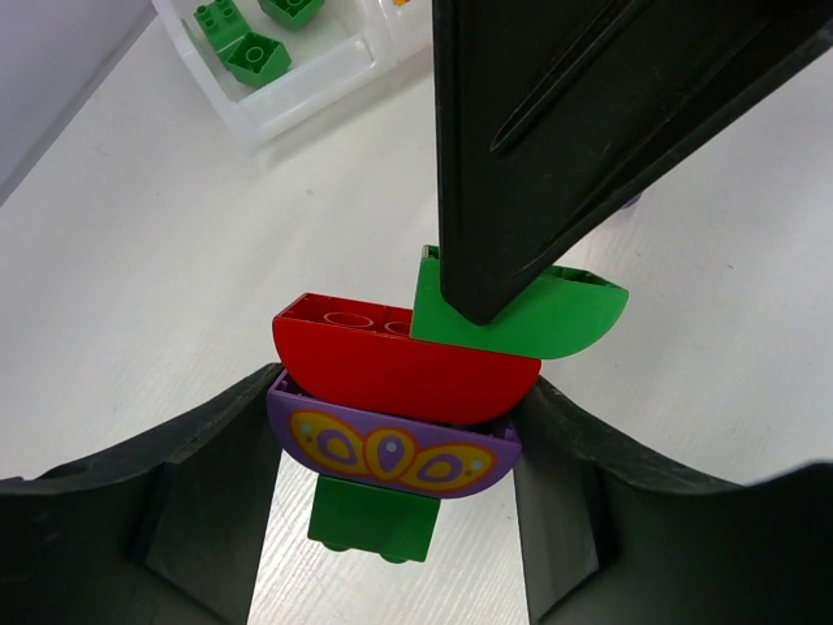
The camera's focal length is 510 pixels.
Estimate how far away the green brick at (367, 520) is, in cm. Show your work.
True span ≈ 3.1 cm
Edges: (313, 509), (431, 534)
Apparent span = √((431 − 313)² + (534 − 509)²) = 121 px
Distance from the camera = focal length × true span ÷ apparent span = 510 × 3.1 ÷ 121 = 13.1 cm
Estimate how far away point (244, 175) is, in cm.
36.2
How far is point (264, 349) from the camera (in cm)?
32.5
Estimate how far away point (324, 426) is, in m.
0.120
